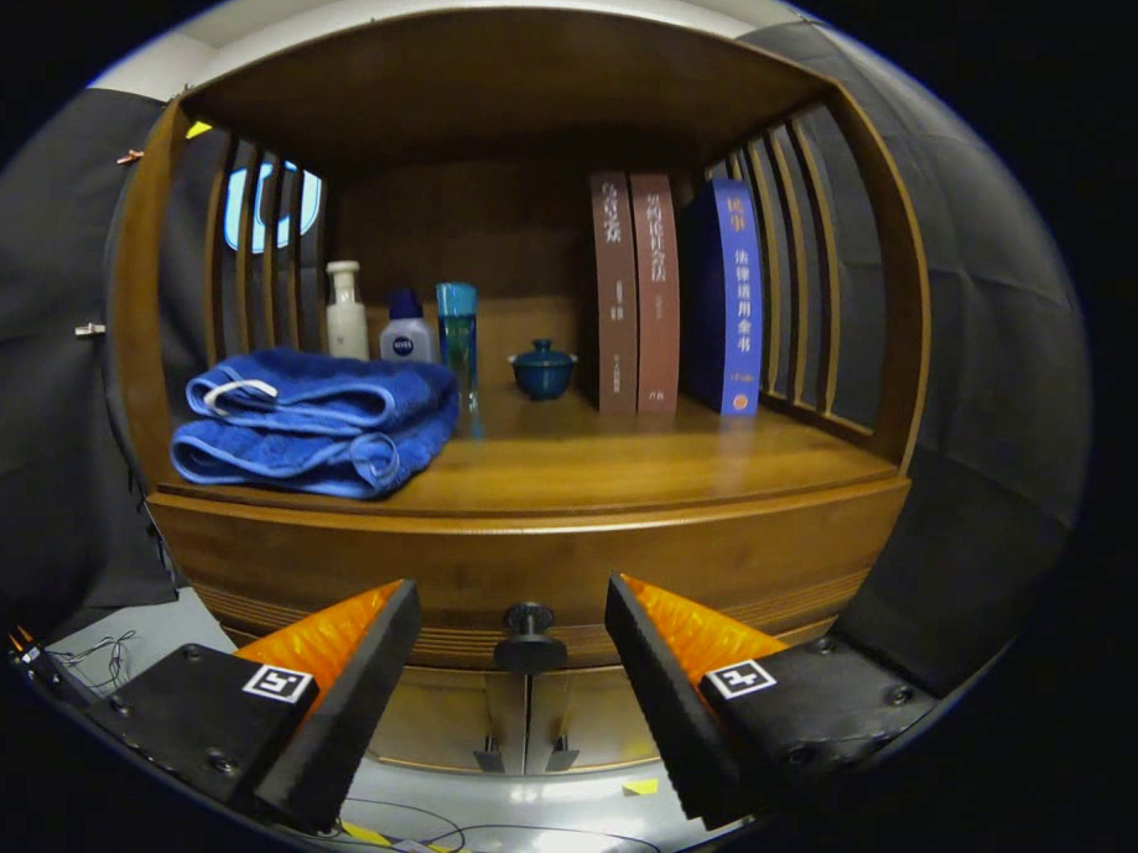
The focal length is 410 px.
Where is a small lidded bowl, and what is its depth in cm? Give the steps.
Position in the image: (541, 370)
Endpoints: (517, 354), (567, 388)
Size in pixels = sqrt((567 - 517)^2 + (388 - 354)^2) = 60 px
Real size: about 6.3 cm
Distance = focal length * real size / size in pixels = 410 * 6.3 / 60 = 43.0 cm
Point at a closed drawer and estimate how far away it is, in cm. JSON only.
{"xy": [526, 561], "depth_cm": 18.9}
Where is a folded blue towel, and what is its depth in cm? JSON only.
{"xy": [315, 419], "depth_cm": 21.8}
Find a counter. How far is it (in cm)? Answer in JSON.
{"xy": [650, 464], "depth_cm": 24.2}
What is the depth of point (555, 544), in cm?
18.5
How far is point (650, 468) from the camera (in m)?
0.236
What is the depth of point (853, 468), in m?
0.199
